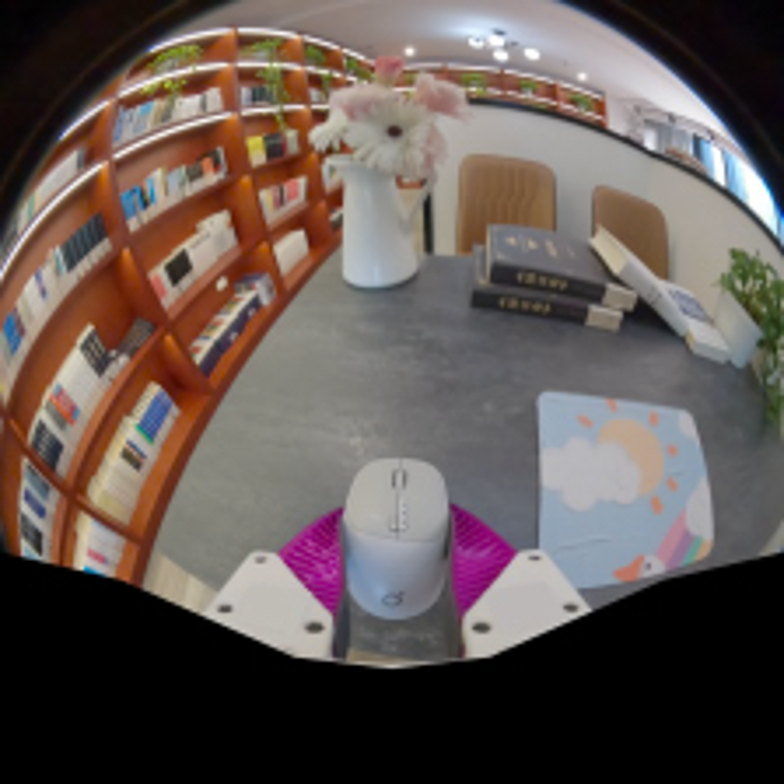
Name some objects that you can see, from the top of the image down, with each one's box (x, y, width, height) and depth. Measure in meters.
brown chair: [455, 154, 101, 102], 0.972 m
white vase: [329, 154, 101, 133], 0.426 m
black hardcover book: [486, 224, 151, 88], 0.383 m
black hardcover book: [472, 245, 151, 87], 0.373 m

